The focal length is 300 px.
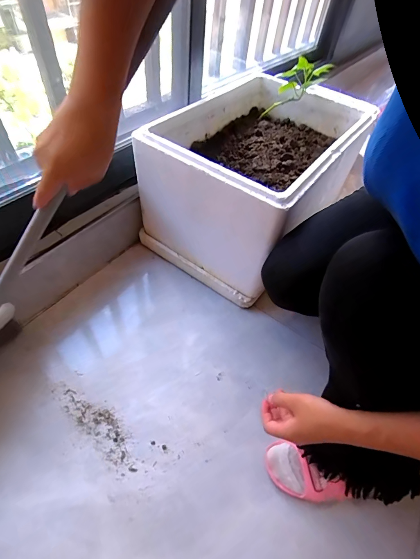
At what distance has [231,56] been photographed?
104.5 centimetres

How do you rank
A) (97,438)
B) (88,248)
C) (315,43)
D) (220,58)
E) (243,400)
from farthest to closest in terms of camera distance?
(315,43) > (220,58) > (88,248) > (243,400) > (97,438)

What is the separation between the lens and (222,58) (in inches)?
40.16

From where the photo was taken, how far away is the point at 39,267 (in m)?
0.584

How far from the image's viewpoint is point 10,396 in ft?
1.737

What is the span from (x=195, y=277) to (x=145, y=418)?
33.3 centimetres

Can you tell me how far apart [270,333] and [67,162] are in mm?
513

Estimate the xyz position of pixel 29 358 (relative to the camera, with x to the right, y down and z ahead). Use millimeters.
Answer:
(-346, 152, 577)

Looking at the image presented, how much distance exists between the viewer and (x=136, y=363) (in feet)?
1.953

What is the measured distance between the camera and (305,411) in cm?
37.4

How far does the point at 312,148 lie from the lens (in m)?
0.751

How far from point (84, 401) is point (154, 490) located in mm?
192

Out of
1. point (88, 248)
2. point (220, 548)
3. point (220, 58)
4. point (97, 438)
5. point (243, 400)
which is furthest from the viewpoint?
point (220, 58)

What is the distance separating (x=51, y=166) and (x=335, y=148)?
0.523 meters

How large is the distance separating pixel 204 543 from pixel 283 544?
11.7 cm

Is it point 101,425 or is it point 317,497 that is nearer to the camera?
point 317,497

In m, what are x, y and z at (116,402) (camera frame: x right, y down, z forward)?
(-0.170, 0.225, 0.549)

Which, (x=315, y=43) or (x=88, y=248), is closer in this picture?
(x=88, y=248)

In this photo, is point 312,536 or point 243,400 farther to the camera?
point 243,400

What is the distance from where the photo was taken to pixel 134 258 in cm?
76.6

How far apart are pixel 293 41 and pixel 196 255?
1231 millimetres

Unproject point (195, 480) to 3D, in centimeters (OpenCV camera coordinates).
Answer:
(-2.4, 32.6, 48.7)

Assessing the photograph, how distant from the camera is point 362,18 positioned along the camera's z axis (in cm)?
141.7
